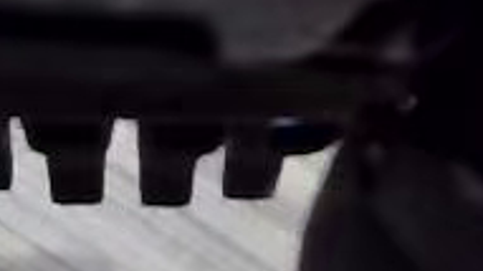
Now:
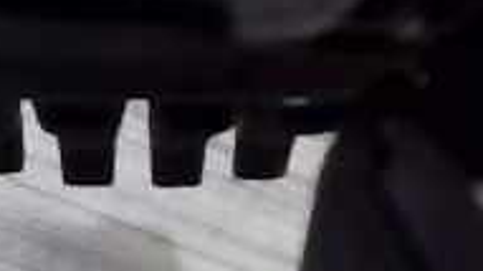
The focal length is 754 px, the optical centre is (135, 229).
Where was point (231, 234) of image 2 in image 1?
out of view
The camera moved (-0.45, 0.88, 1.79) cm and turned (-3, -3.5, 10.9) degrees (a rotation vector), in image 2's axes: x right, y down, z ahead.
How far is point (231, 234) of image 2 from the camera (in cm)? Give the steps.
Same point in image 1: out of view, so can't triangulate
Estimated depth: about 57.5 cm
